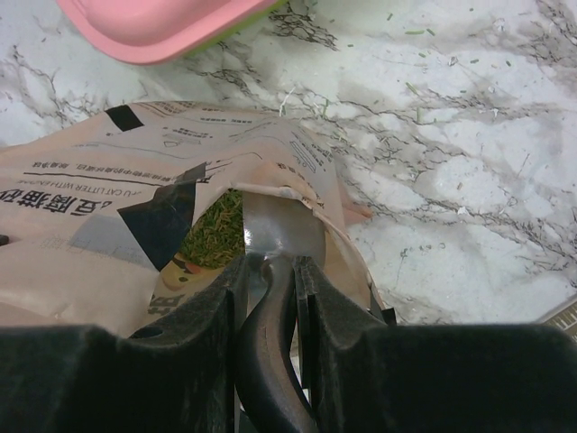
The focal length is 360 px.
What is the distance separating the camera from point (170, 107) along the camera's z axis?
0.918ft

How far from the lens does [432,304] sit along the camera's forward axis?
346mm

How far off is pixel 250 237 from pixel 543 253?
30.1 cm

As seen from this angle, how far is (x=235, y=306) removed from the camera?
0.343 ft

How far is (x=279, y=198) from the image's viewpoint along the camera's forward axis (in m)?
0.162

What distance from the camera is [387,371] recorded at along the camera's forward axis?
0.036 metres

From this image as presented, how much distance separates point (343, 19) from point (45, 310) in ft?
1.051

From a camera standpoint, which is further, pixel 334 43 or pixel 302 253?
pixel 334 43

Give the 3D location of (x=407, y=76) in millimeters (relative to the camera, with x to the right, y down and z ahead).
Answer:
(105, -128, 317)

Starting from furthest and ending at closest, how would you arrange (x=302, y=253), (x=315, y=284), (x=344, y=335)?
1. (x=302, y=253)
2. (x=315, y=284)
3. (x=344, y=335)

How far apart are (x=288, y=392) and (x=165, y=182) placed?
0.409ft

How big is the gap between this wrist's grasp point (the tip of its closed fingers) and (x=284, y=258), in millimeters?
5

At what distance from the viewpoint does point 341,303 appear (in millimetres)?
92

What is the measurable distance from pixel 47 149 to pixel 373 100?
259mm

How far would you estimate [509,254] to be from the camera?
32.7 centimetres

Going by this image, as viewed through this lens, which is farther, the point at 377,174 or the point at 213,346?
the point at 377,174

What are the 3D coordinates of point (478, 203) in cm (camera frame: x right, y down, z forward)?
(17.3, -1.4, 32.5)

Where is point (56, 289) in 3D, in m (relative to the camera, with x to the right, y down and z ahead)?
(-0.076, 0.023, 0.114)

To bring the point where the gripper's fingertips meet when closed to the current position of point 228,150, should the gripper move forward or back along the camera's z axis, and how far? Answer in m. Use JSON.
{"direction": "forward", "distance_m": 0.044}

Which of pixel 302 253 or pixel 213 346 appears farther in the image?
pixel 302 253

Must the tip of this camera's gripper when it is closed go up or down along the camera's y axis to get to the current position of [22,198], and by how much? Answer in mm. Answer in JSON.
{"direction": "up", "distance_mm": 27}

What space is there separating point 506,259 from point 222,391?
32.8cm

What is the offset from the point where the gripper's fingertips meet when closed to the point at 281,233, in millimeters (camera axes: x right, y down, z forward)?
(3, -12, 7)

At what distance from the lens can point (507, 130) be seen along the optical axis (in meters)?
0.311

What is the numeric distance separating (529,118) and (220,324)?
337 millimetres

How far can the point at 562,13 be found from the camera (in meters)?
0.291

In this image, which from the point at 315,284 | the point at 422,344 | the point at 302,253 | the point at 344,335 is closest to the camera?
the point at 422,344
